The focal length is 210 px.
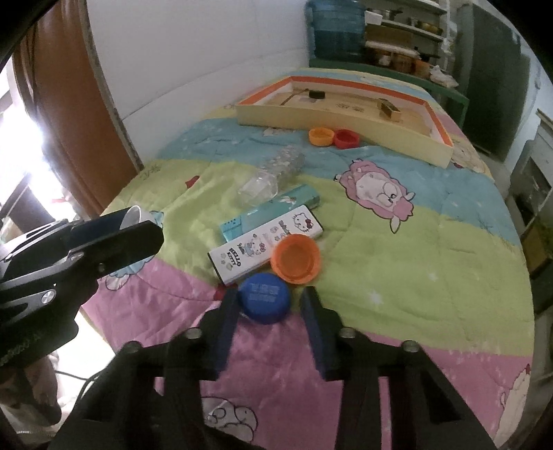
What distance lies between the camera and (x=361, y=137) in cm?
22.5

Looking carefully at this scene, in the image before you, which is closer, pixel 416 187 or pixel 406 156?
pixel 416 187

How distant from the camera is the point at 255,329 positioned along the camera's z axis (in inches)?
4.58

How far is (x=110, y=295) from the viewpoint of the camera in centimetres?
13.3

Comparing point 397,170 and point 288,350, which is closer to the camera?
point 288,350

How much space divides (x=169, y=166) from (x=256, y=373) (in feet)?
0.813

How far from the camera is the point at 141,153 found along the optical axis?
25.1 centimetres

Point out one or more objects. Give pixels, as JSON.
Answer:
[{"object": "brown door", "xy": [68, 104]}]

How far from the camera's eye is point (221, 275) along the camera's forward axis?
0.427 feet

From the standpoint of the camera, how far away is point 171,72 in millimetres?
233

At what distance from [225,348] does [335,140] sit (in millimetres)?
232

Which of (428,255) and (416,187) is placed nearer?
(428,255)

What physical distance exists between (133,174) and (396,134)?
1.140 ft

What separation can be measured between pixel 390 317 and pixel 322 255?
62mm

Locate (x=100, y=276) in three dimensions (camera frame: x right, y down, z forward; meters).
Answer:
(-0.078, 0.018, 0.072)

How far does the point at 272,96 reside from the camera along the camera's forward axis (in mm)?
337

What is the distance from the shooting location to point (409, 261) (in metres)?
0.132

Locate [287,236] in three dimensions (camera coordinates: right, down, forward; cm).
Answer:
(0.9, 0.0, 13.0)
